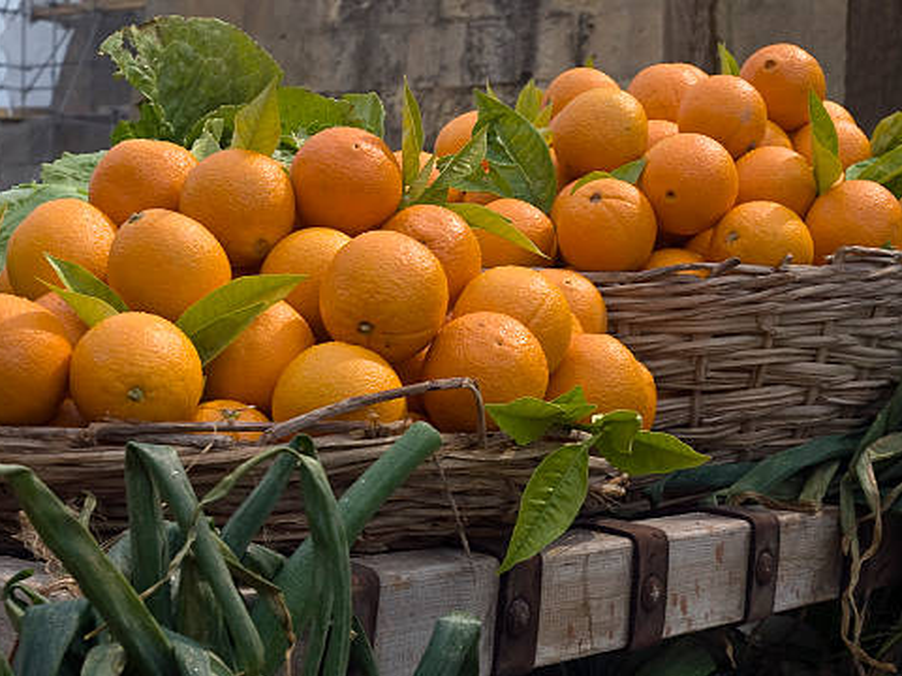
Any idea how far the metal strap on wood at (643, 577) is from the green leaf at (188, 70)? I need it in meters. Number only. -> 0.53
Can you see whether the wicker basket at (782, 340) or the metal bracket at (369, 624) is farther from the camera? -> wicker basket
